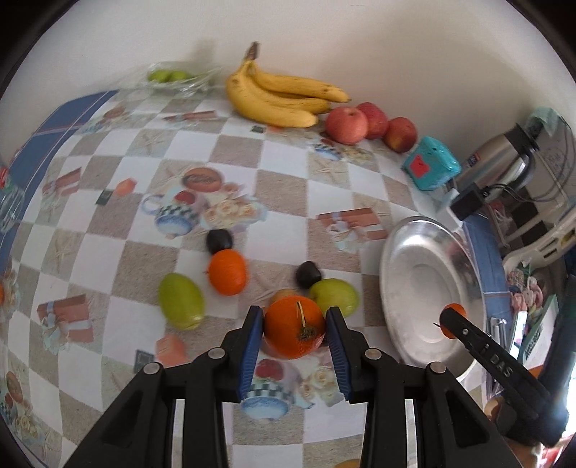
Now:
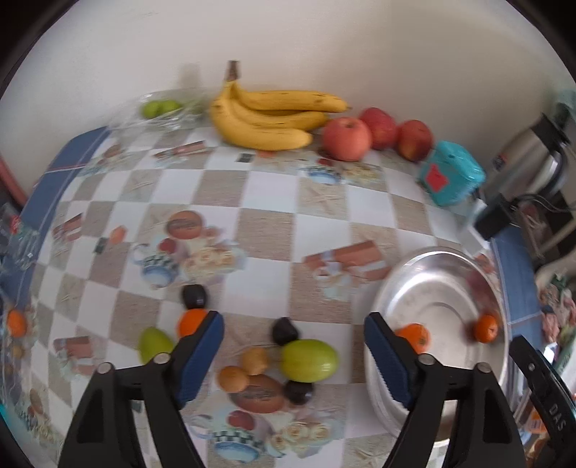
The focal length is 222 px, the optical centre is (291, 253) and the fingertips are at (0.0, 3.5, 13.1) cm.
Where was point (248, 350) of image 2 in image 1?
[273, 294]
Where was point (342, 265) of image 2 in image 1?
[348, 225]
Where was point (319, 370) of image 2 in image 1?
[346, 304]
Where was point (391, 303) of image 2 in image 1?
[391, 258]
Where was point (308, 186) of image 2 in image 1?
[316, 159]
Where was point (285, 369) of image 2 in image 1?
[317, 304]
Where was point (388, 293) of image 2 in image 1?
[389, 249]
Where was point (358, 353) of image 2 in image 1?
[367, 299]
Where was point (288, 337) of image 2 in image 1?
[312, 279]
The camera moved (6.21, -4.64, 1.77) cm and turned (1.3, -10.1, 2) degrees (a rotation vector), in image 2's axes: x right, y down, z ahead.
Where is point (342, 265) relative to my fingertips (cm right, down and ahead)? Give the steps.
Match in image 1: (348, 225)
Lens distortion: small
Corrected for the turn = (348, 225) rotated by (-1.3, 10.1, -2) degrees = (391, 226)
Shift in x = 391 - 342 = 49 px
Pixels from centre = 391 - 291 = 100 px
Depth = (focal length * move right - pixels from centre * move ahead) / shift = (222 * 6.21 - 100 * 1.77) / 49 = (1378.62 - 177) / 49 = 1201.62 / 49 = 24.5 cm
Right of the camera = (x - centre x) * depth / focal length = (342 - 291) * 24.5 / 222 = 5.6 cm
Down from the camera = (y - centre y) * depth / focal length = (265 - 253) * 24.5 / 222 = 1.3 cm
Offset = (right, down, depth) - fingertips = (5.6, 1.3, 24.5) - (0.0, 3.5, 13.1) = (5.6, -2.2, 11.4) cm
Between the fingers? no
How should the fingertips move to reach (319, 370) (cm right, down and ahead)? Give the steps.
Match in image 1: (346, 304)
Lens distortion: large, but it mostly cancels out here
Corrected for the turn = (346, 304) rotated by (-1.3, 10.1, -2) degrees = (392, 310)
Shift in x = 392 - 319 = 73 px
Pixels from centre = 392 - 291 = 101 px
Depth = (focal length * move right - pixels from centre * move ahead) / shift = (222 * 6.21 - 101 * 1.77) / 73 = (1378.62 - 178.77) / 73 = 1199.85 / 73 = 16.4 cm
Right of the camera: about 2.3 cm
Down from the camera: about 9.6 cm
Offset = (right, down, depth) - fingertips = (2.3, 9.6, 16.4) - (0.0, 3.5, 13.1) = (2.3, 6.1, 3.3) cm
Between the fingers? no
